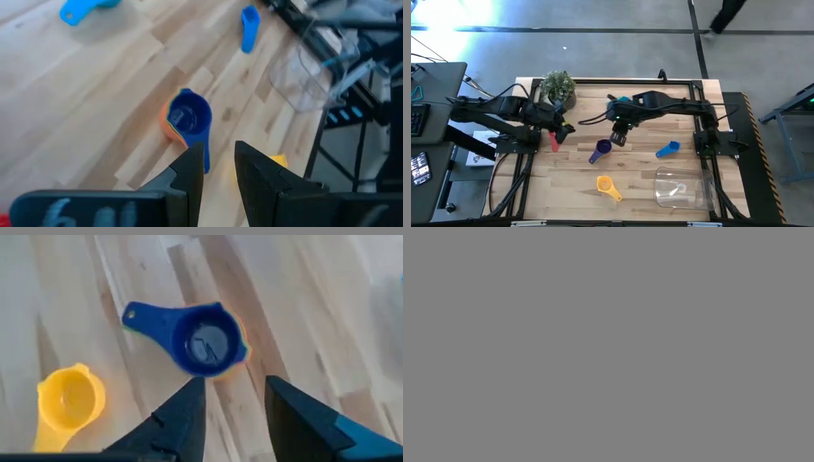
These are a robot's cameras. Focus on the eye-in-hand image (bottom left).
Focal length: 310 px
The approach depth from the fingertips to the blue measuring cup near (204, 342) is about 23.8 cm.
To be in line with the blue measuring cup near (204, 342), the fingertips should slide 1.8 cm left.
